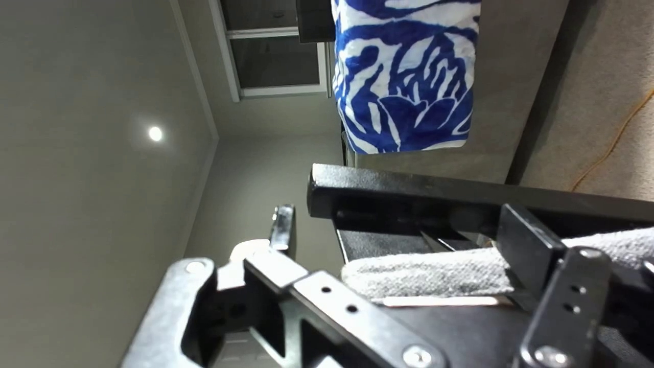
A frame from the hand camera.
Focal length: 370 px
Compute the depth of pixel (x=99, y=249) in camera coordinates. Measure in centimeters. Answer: Roughly 250.6 cm.
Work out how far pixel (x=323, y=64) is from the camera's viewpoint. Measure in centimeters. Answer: 430.0 cm or so.
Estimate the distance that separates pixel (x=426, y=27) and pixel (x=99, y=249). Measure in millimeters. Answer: My estimate is 2490 mm.
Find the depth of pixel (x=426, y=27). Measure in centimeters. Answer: It's roughly 102.4 cm from the lens.
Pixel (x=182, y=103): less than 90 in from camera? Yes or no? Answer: No
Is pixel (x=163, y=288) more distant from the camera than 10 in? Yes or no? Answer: No
